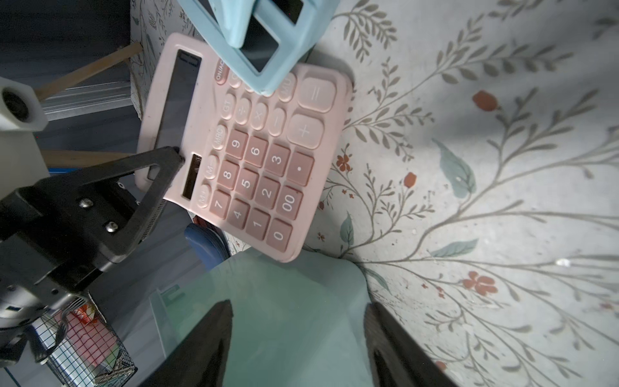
Query: how far r the fingers from the calculator @ (256, 143)
A rough figure will do.
Result: 10 centimetres
